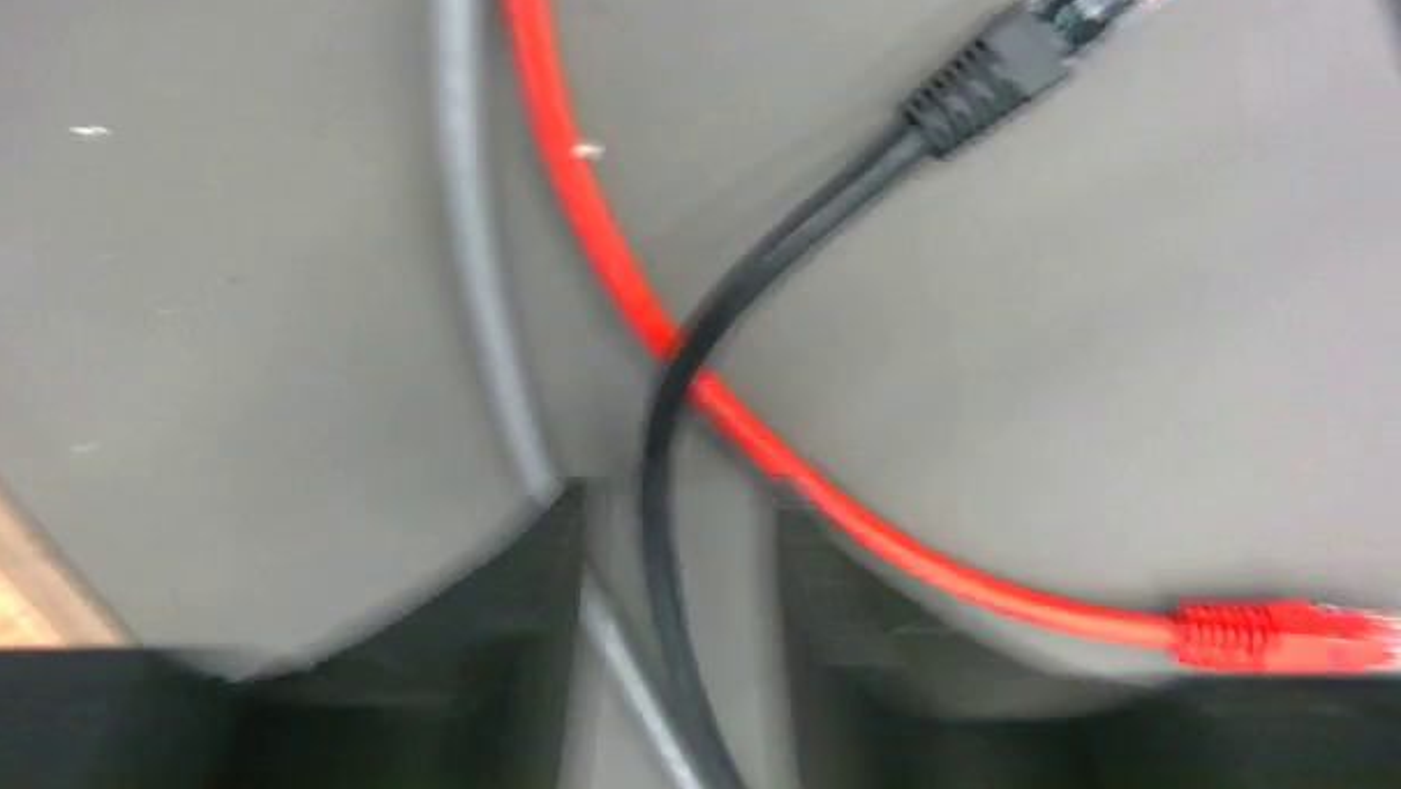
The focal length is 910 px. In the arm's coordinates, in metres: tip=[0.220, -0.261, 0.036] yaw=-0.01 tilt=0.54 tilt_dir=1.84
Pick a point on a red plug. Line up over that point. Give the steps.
Red plug: pixel (1279, 637)
Where the gripper would land: (699, 445)
Offset right in the image ≈ 0.108 m
Offset up in the image ≈ -0.032 m
Image right, in the arm's axes = (cos(yaw), sin(yaw)) = (cos(-0.01), sin(-0.01)) = (1.000, -0.010)
Image up, in the arm's axes = (-sin(yaw), cos(yaw)) = (0.010, 1.000)
Move = offset right × image right + offset up × image up = 0.108 × (1.000, -0.010) + (-0.032) × (0.010, 1.000) = (0.108, -0.033) m
Goal = tip + move = (0.220, -0.261) + (0.108, -0.033) = (0.328, -0.294) m
Length of the move = √(0.108² + (-0.033)²) = 0.113 m
Lined up already (within 0.02 m)? 0.113 ≥ 0.02, so no
